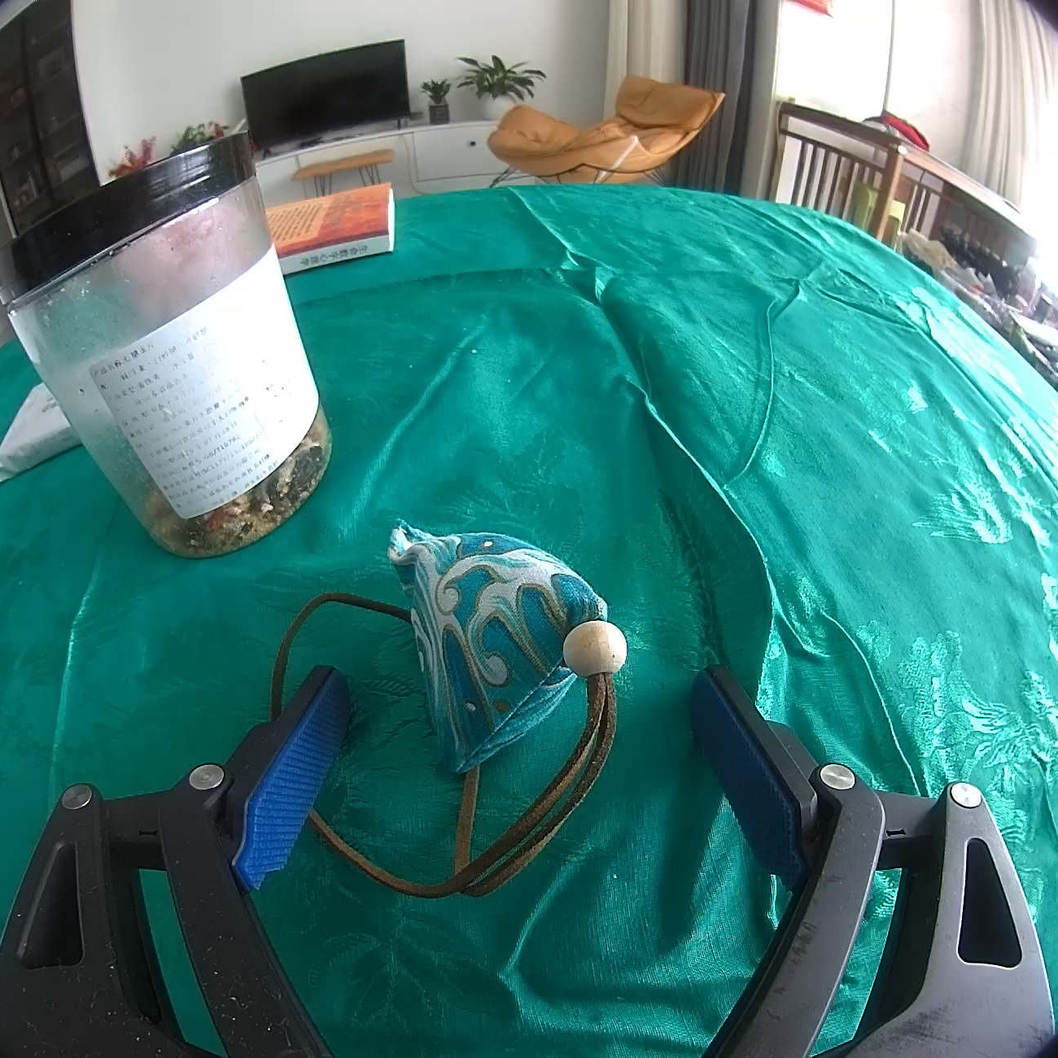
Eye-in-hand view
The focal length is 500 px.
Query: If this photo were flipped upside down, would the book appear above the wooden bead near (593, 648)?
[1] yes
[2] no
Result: [2]
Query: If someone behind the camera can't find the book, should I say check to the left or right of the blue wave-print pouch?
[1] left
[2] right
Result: [1]
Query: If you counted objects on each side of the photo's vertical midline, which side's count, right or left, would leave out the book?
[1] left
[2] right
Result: [2]
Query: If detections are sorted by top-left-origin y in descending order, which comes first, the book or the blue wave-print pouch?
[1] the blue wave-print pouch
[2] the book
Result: [1]
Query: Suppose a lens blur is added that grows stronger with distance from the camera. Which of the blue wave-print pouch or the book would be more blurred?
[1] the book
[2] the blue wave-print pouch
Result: [1]
